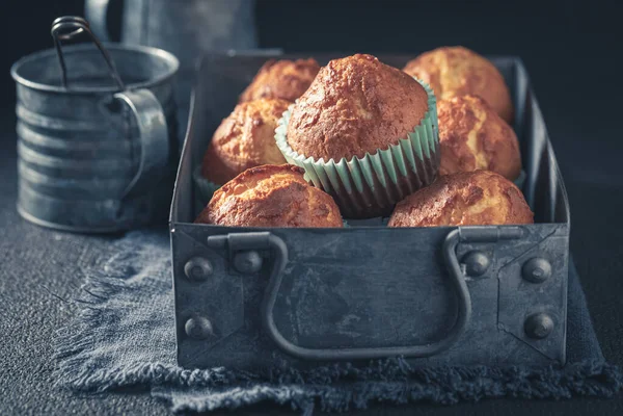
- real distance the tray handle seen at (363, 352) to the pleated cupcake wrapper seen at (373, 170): 4.0 inches
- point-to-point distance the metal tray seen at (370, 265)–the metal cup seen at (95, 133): 9.2 inches
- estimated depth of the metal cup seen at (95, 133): 32.4 inches
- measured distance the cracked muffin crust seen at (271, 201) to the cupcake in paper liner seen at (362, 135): 2.5 inches
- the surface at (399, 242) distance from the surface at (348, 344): 2.2 inches
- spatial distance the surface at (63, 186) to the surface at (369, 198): 7.8 inches
